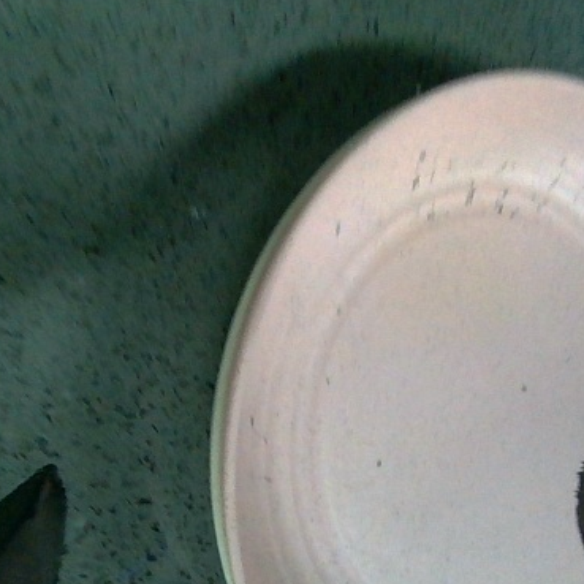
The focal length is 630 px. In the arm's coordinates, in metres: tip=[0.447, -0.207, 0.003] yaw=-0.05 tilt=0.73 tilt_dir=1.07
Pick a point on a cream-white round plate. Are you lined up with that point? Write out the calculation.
Cream-white round plate: at (225, 436)
Where the gripper would land if it went straight down: (209, 461)
Offset right in the image ≈ 0.003 m
Offset up in the image ≈ 0.006 m
Image right, in the arm's axes = (cos(yaw), sin(yaw)) = (cos(-0.05), sin(-0.05)) = (0.999, -0.050)
Image up, in the arm's axes = (-sin(yaw), cos(yaw)) = (0.050, 0.999)
Move = offset right × image right + offset up × image up = 0.003 × (0.999, -0.050) + 0.006 × (0.050, 0.999) = (0.003, 0.006) m
Target = tip + move = (0.447, -0.207) + (0.003, 0.006) = (0.450, -0.201) m
Distance to move = √(0.003² + 0.006²) = 0.007 m
Lined up (within 0.02 m)? 0.007 < 0.02, so yes
